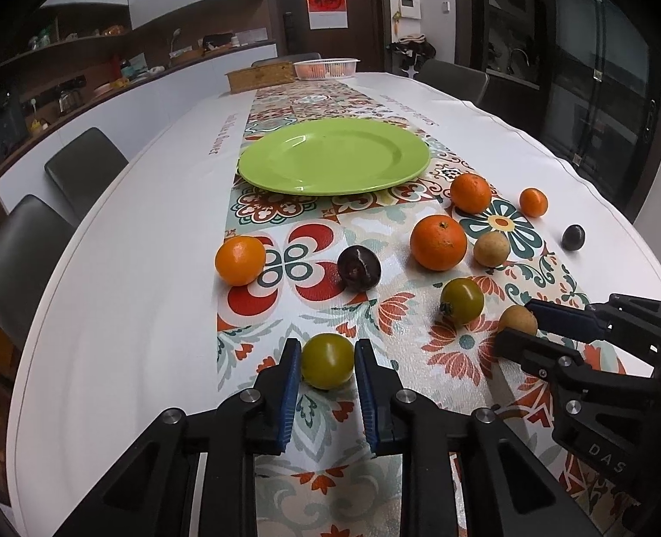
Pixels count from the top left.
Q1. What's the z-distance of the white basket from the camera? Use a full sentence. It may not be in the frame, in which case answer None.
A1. Relative to the camera, the white basket sits at a depth of 80.7 cm.

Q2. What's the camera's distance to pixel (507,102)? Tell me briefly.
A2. The depth at pixel (507,102) is 154.4 cm.

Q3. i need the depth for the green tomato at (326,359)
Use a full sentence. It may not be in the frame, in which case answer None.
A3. The camera sees the green tomato at (326,359) at a depth of 11.7 cm.

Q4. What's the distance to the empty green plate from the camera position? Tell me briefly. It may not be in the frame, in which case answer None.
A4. The depth at the empty green plate is 29.4 cm.

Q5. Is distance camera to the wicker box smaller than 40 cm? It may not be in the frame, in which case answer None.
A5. nope

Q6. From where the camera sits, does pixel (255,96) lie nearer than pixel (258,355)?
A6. nope

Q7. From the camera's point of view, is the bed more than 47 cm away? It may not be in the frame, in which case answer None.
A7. None

